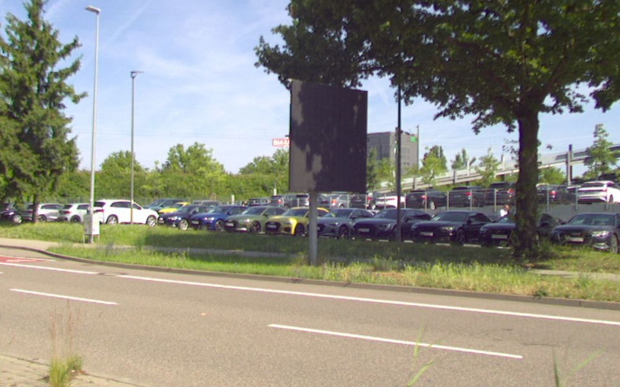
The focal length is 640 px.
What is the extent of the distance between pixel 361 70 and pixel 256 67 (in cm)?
307

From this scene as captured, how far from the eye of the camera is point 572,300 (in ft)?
38.0

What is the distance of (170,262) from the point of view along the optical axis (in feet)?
59.1

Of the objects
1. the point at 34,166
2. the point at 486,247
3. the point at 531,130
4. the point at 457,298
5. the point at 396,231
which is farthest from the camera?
the point at 34,166

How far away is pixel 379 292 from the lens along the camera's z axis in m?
13.1

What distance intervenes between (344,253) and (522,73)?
25.6ft

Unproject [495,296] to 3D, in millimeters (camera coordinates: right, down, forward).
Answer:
(3458, 1874, 12218)

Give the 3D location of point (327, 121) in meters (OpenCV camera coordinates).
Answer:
(0.43, -1.79, 16.31)

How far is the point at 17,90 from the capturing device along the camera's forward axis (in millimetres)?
33706

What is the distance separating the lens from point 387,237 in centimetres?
2329

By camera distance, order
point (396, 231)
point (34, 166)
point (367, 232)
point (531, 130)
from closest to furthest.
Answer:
point (531, 130) → point (396, 231) → point (367, 232) → point (34, 166)

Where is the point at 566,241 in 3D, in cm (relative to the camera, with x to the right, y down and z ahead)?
(807, 149, 2077)

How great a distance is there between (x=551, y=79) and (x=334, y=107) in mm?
5883

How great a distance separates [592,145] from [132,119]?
105ft

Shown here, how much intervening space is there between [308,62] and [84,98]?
2106cm

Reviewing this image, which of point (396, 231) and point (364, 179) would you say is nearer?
point (364, 179)

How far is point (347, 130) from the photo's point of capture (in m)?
16.8

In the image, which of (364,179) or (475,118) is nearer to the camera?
(364,179)

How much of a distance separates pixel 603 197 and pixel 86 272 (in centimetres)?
2796

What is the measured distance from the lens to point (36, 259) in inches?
862

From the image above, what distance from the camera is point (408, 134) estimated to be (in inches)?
935

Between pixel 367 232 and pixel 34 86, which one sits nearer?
pixel 367 232

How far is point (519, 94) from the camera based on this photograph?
17.8 metres
